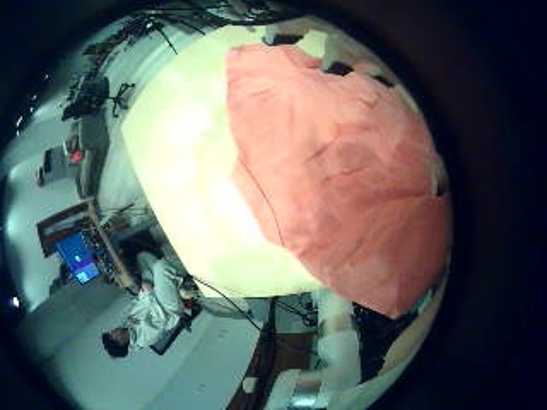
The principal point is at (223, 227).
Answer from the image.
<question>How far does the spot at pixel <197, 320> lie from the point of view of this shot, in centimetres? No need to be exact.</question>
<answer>The camera is 185 centimetres from the spot at pixel <197, 320>.</answer>
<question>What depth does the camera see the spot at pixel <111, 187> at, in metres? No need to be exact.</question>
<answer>It's about 2.04 metres away.</answer>
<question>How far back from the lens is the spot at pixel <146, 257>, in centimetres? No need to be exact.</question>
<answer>Maybe 110 centimetres.</answer>
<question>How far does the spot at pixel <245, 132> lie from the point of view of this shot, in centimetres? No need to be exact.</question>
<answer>It's roughly 19 centimetres from the lens.</answer>
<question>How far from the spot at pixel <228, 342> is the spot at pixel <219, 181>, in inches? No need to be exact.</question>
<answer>72 inches or so.</answer>
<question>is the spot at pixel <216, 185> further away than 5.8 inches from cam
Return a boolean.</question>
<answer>true</answer>
